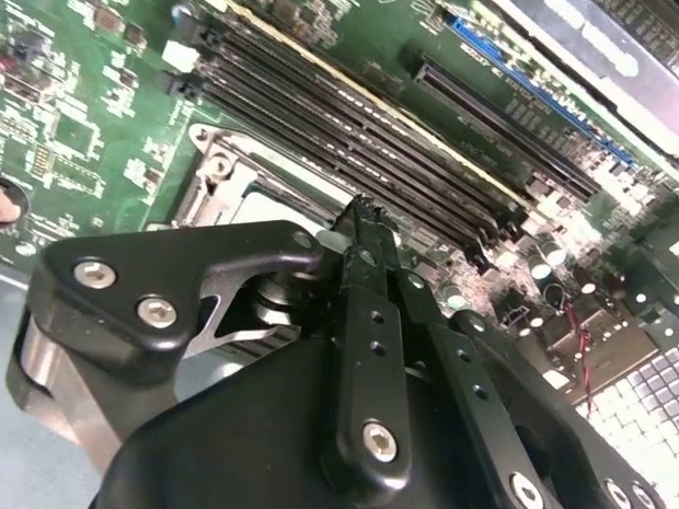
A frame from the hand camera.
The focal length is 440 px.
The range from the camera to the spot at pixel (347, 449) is 59 millimetres.
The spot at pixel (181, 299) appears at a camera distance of 74 millimetres.
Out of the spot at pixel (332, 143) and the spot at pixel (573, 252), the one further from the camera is the spot at pixel (573, 252).
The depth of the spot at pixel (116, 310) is 66 millimetres.
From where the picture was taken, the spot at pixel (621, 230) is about 195 millimetres away.
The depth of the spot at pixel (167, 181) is 188 millimetres.
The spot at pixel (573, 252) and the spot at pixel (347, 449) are 182 millimetres apart.
